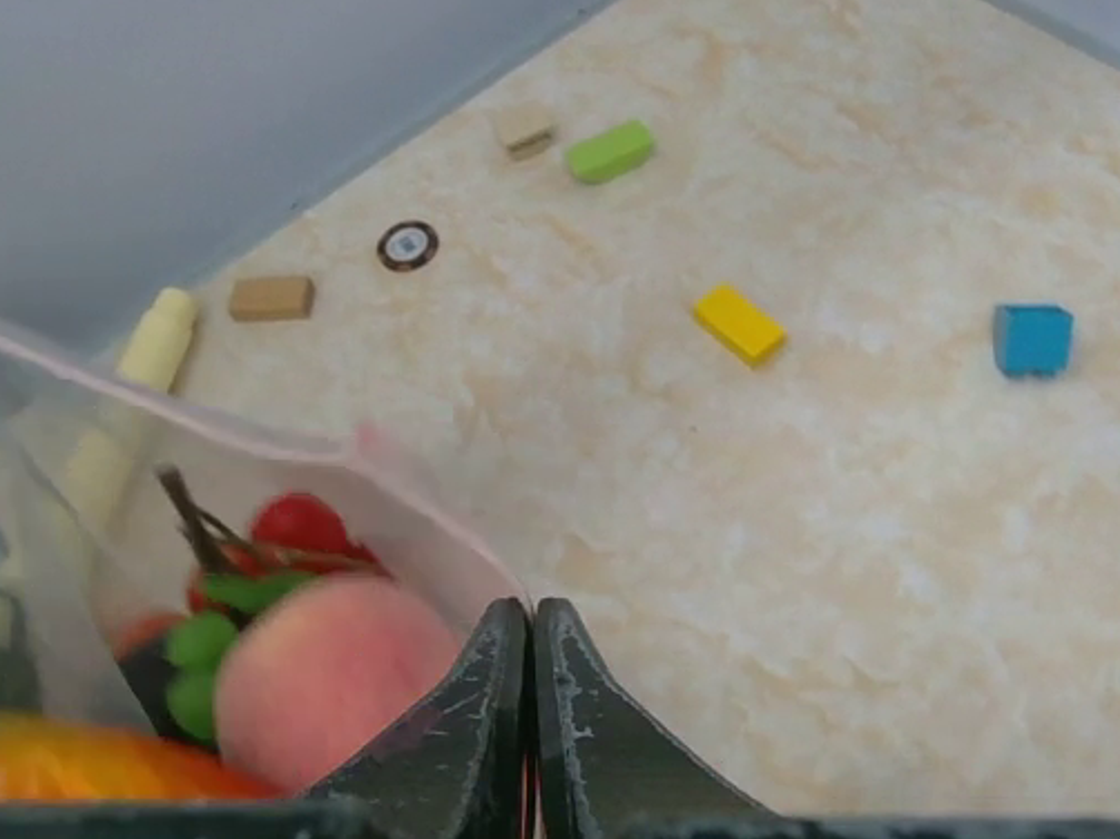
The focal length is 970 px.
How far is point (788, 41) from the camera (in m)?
0.65
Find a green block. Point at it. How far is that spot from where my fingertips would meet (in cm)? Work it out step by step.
Where the fingertips would meet: pixel (534, 617), depth ≈ 14.9 cm
Green block: pixel (616, 152), depth ≈ 60.6 cm
Forward = object depth − fingertip depth = 60.6 − 14.9 = 45.7 cm
Right of the fingertips ≈ 3.9 cm
Down from the fingertips ≈ -22.9 cm
Total distance = √(forward² + right² + down²) = √(45.7² + 3.9² + (-22.9)²) = 51.3 cm
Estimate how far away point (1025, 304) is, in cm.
50.9
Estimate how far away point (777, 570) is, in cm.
47.8
